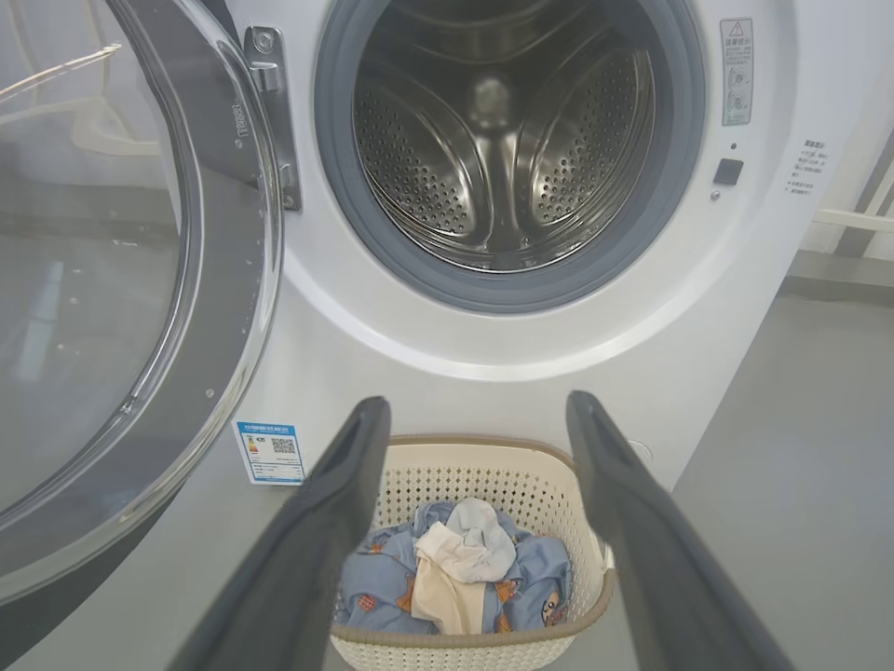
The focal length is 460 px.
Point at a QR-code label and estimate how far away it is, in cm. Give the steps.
Position in the image: (269, 444)
Edge pixels: (242, 453), (299, 453)
Size in the image = 299 − 242 = 57 px
Physical size ≈ 6.6 cm
Depth = focal length × physical size / size in the image = 460 × 6.6 / 57 = 53.3 cm
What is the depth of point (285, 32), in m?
0.32
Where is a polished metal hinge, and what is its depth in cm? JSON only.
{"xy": [264, 40], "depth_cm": 32.2}
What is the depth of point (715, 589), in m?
0.06
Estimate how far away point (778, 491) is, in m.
0.67
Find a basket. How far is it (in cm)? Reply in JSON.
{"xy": [517, 473], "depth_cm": 54.3}
